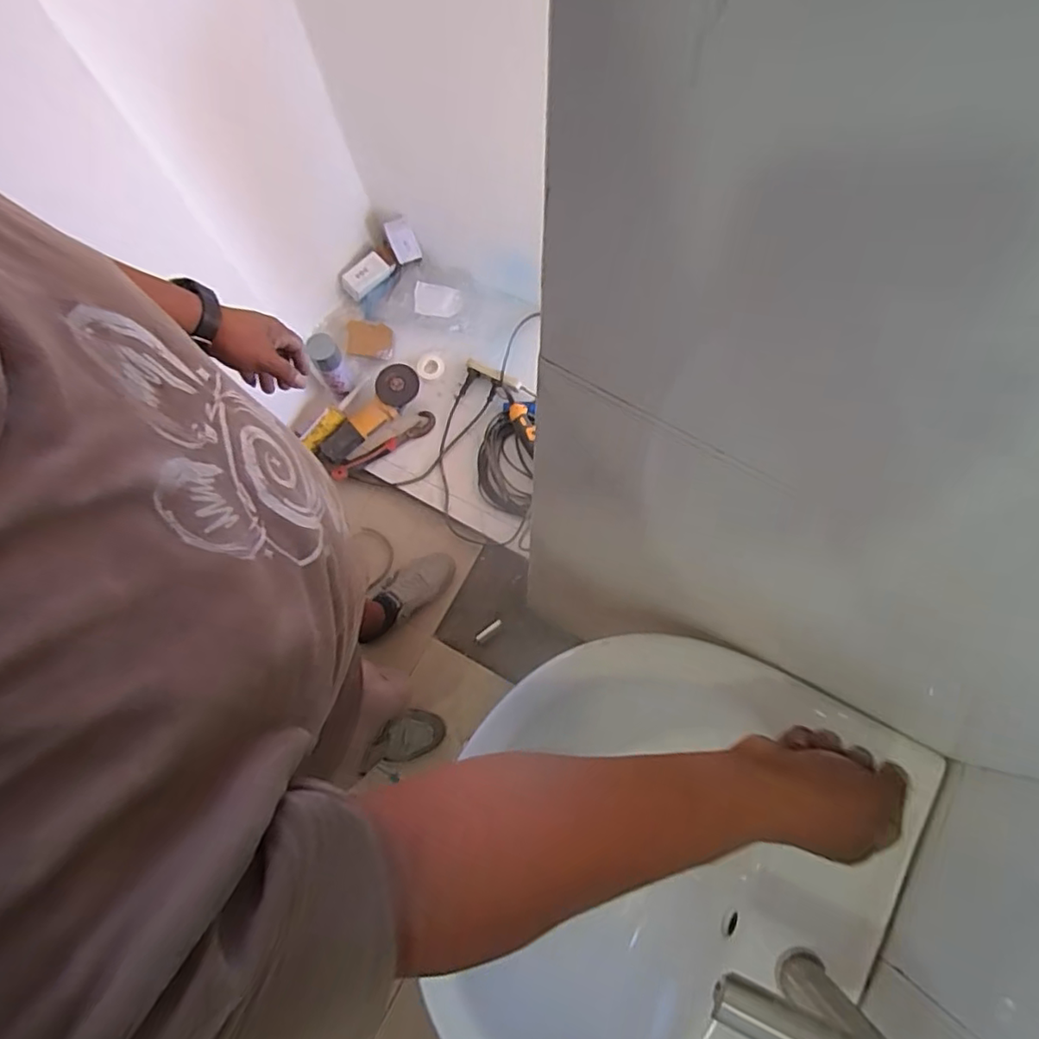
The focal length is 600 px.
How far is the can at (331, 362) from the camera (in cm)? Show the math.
Edges: (313, 333), (346, 396)
True size across the view ≈ 15.9 cm
Size in pixels = √((346 - 313)² + (396 - 333)²) = 71 px
Depth = focal length × true size / size in pixels = 600 × 15.9 / 71 = 134.4 cm
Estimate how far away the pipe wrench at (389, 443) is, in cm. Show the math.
Edges: (334, 479), (435, 416)
True size across the view ≈ 28.1 cm
Size in pixels = √((435 - 334)² + (479 - 416)²) = 119 px
Depth = focal length × true size / size in pixels = 600 × 28.1 / 119 = 141.7 cm
